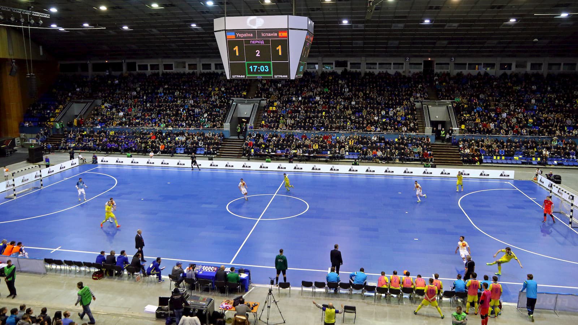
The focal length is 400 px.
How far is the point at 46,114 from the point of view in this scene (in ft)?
167

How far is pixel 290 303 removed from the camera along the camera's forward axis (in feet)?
46.9

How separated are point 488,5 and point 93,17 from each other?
36.2 m

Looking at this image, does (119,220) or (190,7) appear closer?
(119,220)

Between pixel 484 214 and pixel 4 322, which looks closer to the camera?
pixel 4 322

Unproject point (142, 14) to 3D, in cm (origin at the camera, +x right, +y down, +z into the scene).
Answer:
(-1387, -1404, 3800)

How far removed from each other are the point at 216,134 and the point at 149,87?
1541 centimetres

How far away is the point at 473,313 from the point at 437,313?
1250 mm

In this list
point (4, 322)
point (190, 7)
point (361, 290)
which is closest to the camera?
point (4, 322)

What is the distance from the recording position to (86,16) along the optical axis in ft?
129

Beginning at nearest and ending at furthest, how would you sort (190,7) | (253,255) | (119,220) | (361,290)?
(361,290) < (253,255) < (119,220) < (190,7)

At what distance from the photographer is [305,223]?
76.1ft

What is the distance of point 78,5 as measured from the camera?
3575cm

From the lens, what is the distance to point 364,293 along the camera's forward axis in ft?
49.8

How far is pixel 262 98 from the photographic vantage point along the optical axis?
49719mm

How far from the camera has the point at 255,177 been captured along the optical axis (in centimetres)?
3444

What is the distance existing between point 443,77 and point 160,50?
35666 mm

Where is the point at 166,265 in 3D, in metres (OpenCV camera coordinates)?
(-5.46, 4.59, 17.91)

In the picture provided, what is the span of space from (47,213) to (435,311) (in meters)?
23.0

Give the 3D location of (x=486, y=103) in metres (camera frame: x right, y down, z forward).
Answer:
(22.22, -6.66, 45.25)

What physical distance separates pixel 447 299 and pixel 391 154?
2594 centimetres

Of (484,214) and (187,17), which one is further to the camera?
(187,17)

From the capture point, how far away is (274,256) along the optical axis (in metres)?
18.9
